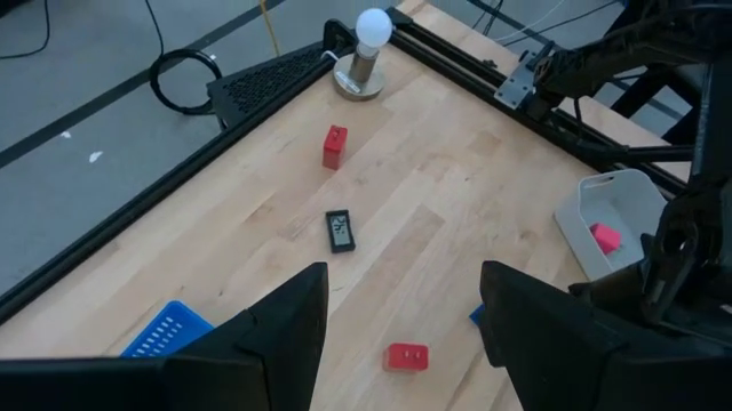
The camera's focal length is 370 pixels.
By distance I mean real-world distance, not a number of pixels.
**How distant is the spot at <292, 145> from the spot at <284, 119>? Reply in plain English.**
Straight-line distance, the spot at <284, 119> to the spot at <292, 145>: 5.8 centimeters.

**Is the spot at <284, 119> more in the foreground than the spot at <466, 343>? True or false?**
false

**Compute the norm of the vector from the spot at <466, 343> to the spot at <97, 242>. Use a full sentence.**
The direct distance between the spot at <466, 343> and the spot at <97, 242> works out to 51.2 centimeters.

**Give the depth of the spot at <466, 190> relative to the camera. Tell me briefly.**
The spot at <466, 190> is at a depth of 62.4 centimeters.

